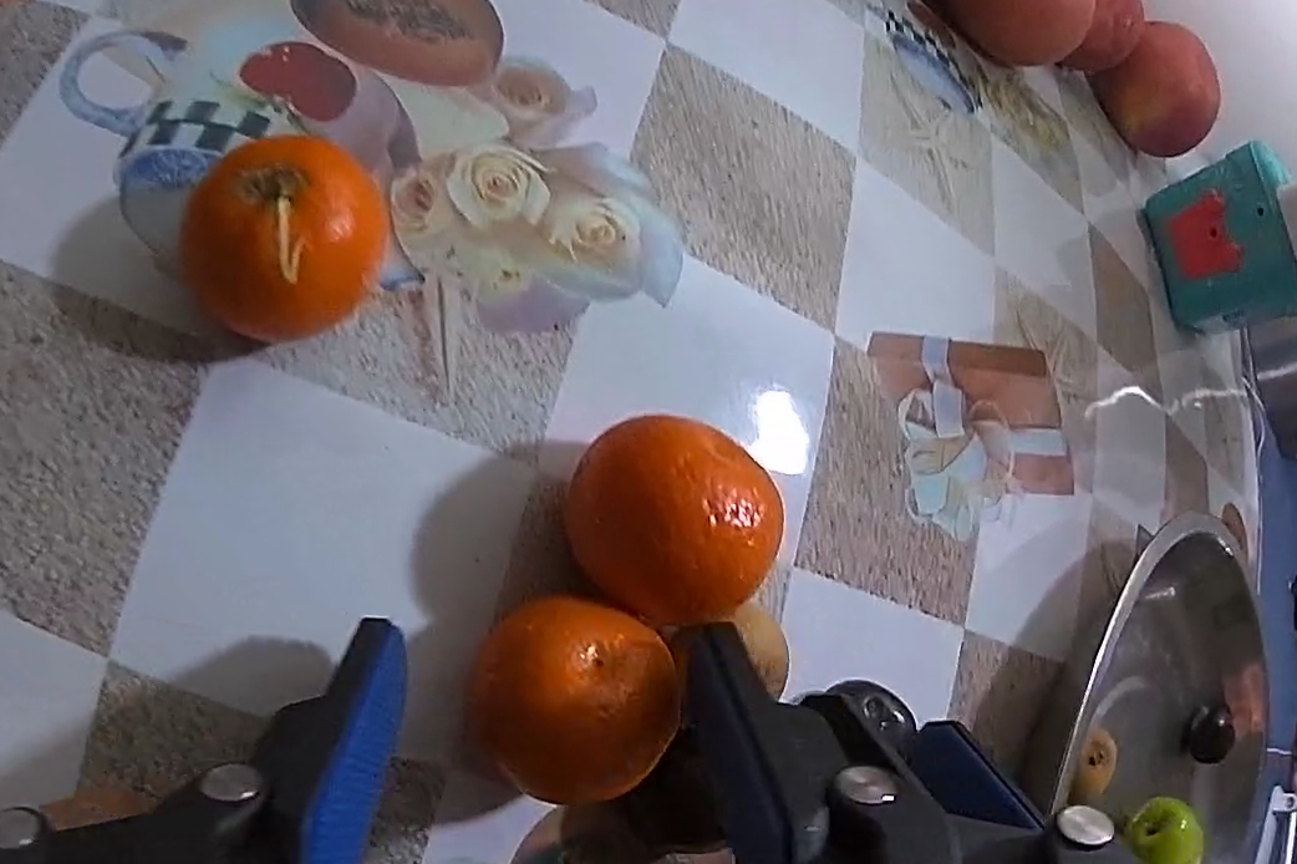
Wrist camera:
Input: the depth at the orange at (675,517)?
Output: The camera is 124 millimeters from the orange at (675,517).
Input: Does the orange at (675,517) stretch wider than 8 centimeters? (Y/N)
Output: N
